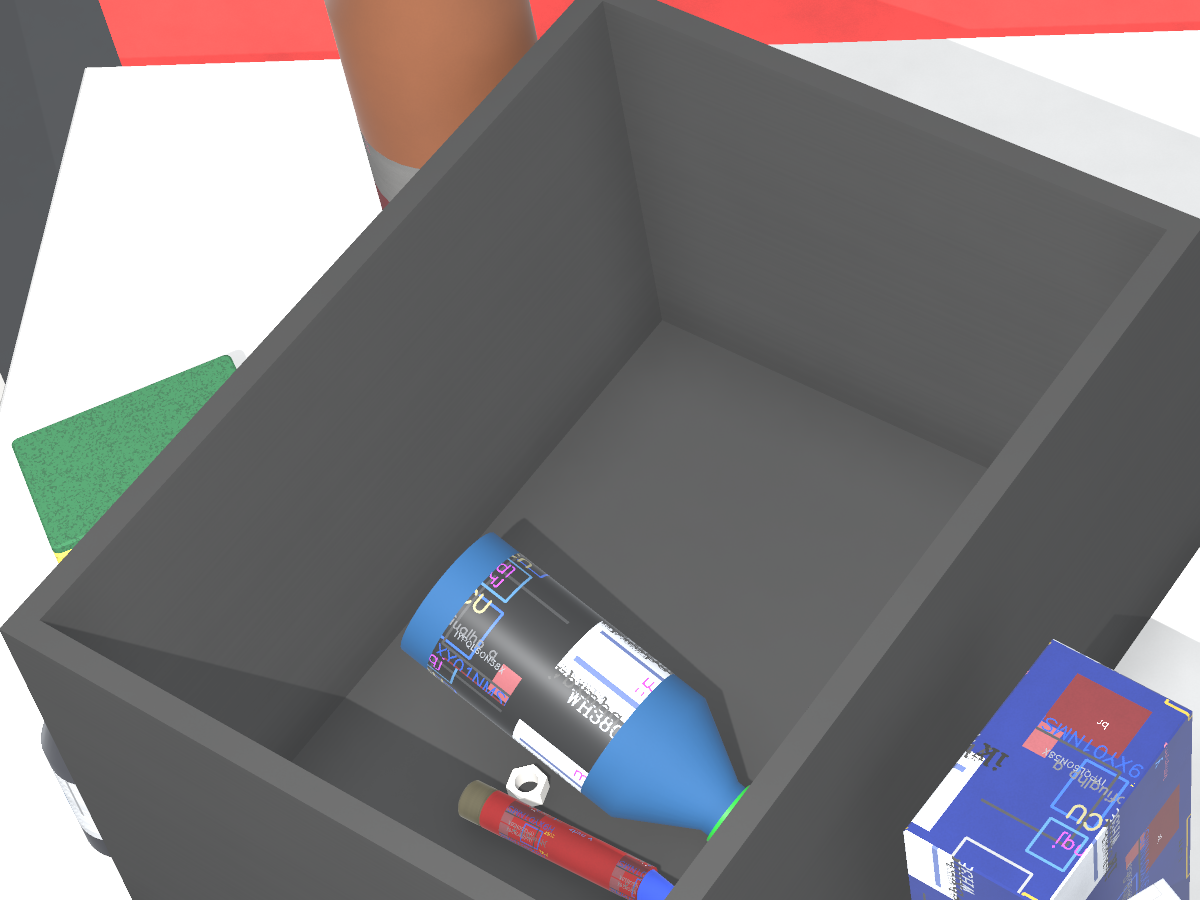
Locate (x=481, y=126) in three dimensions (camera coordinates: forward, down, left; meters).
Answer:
(1.376, -0.137, 0.050)

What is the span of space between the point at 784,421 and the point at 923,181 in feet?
0.659

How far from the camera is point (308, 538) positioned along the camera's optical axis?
138.9cm

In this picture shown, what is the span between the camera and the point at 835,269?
57.36 inches

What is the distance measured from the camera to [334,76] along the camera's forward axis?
1721mm

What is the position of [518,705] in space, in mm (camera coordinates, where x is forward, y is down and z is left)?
(1376, 108, 35)

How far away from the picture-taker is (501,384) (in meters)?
1.475

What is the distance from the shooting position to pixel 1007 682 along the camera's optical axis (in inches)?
51.74

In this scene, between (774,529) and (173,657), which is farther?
(774,529)

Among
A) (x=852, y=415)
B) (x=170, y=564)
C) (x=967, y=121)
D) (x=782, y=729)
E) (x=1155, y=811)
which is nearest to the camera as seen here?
(x=1155, y=811)

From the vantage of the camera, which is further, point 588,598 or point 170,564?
point 588,598

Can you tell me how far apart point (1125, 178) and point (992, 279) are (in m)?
0.241

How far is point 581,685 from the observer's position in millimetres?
1368

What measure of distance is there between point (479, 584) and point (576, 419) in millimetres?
187

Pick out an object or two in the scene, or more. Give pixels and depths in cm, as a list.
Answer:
- bottle [573, 690]: 136.8 cm

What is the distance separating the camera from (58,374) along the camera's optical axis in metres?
1.618

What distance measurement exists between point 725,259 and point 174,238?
319mm

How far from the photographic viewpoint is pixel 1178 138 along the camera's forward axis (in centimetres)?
161.4
